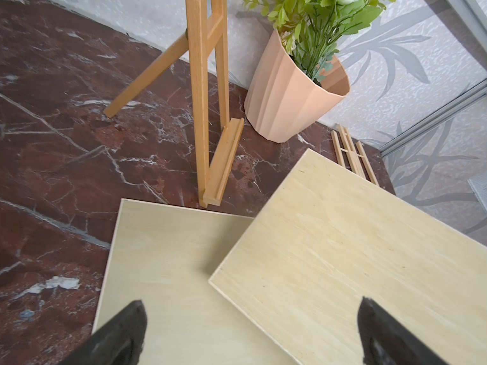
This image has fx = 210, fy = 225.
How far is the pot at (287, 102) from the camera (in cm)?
45.8
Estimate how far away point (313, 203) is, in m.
0.343
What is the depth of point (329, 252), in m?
0.312
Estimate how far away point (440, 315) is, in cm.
29.0
